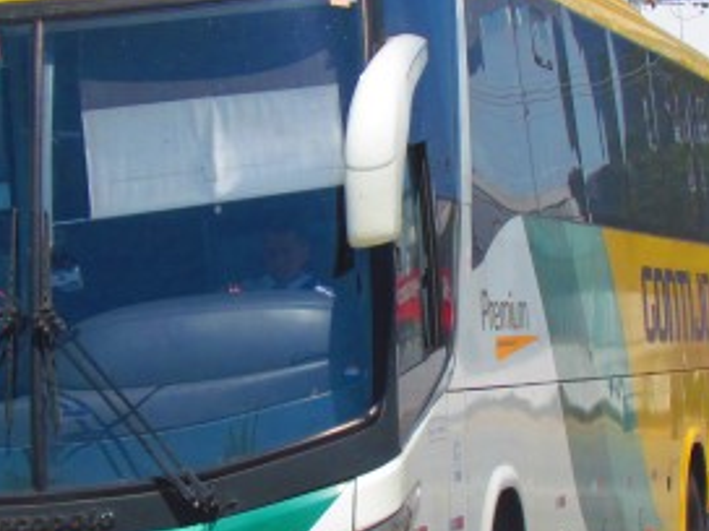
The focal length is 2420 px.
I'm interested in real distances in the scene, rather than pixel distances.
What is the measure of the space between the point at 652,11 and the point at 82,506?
1923 inches

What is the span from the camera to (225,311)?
28.3ft

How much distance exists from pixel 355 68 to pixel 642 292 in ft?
17.4

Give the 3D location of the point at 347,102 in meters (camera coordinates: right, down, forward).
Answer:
(-0.02, -0.59, 8.82)

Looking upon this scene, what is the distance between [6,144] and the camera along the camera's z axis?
8.83 meters

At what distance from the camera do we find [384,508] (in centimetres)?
855

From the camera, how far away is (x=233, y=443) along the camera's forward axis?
847 cm

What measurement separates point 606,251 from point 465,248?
10.4 ft

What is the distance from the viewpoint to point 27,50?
29.2 ft

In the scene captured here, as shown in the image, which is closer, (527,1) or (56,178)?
(56,178)

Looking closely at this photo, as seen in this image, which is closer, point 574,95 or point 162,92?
point 162,92

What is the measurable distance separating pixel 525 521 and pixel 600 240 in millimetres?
2486

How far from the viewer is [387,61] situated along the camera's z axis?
8406 millimetres

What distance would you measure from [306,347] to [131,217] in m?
0.80

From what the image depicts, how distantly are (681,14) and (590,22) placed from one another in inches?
1986

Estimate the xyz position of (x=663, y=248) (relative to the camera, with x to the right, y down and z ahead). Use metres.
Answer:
(1.85, -0.10, 14.60)

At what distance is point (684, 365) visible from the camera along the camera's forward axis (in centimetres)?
1511

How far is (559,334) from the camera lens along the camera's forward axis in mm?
11658

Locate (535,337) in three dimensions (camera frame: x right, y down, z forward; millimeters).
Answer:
(829, 329, 11128)

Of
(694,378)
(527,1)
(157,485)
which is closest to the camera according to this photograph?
(157,485)

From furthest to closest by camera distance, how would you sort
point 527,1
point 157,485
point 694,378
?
point 694,378, point 527,1, point 157,485

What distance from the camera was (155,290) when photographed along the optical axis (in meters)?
8.65

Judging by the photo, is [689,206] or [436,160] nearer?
[436,160]
